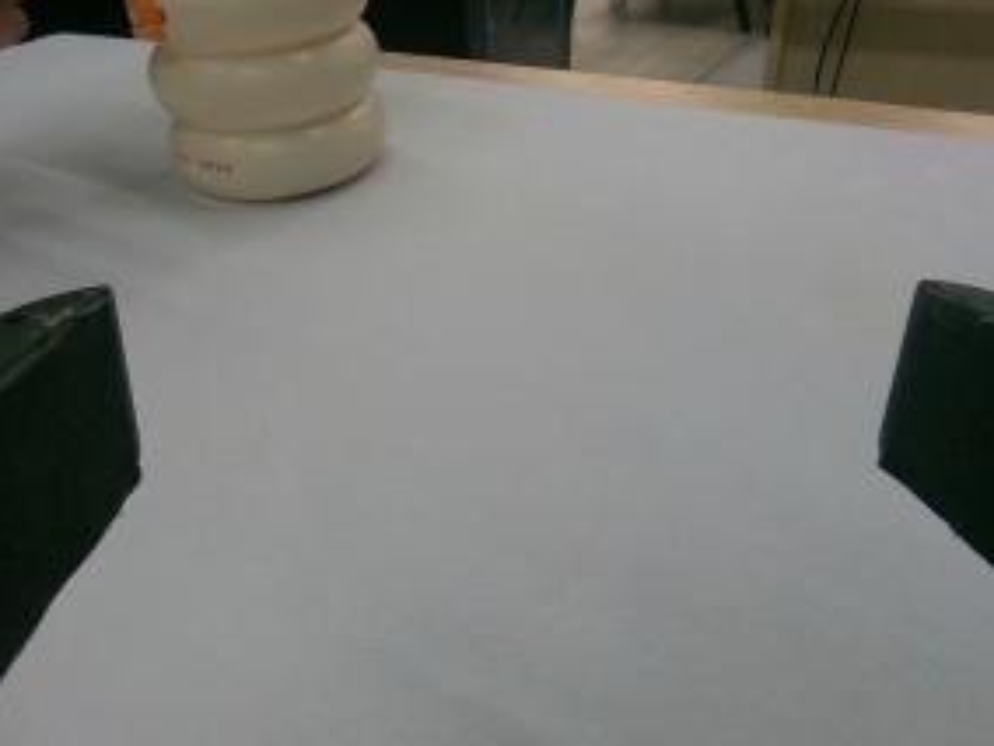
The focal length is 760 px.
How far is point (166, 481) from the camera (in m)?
0.20
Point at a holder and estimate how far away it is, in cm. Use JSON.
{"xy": [260, 64], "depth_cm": 30.8}
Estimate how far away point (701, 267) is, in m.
0.28
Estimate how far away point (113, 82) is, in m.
0.53
